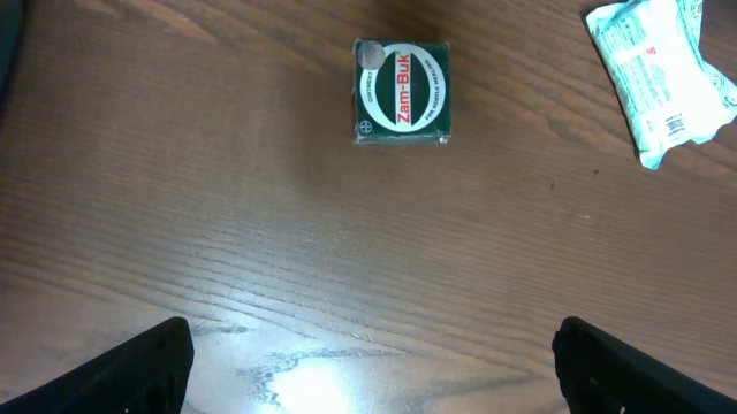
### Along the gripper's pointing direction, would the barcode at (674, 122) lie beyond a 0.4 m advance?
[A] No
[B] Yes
A

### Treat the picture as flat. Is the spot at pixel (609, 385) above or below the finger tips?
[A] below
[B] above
A

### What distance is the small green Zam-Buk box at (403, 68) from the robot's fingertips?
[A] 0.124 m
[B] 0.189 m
B

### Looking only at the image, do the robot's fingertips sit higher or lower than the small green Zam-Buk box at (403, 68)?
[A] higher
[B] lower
B

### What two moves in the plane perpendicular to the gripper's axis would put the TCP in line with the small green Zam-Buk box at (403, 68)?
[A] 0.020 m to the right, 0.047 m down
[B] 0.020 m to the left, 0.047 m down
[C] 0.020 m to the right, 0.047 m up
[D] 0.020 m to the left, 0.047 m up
C

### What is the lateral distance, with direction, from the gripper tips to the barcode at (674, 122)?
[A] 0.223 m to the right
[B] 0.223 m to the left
A

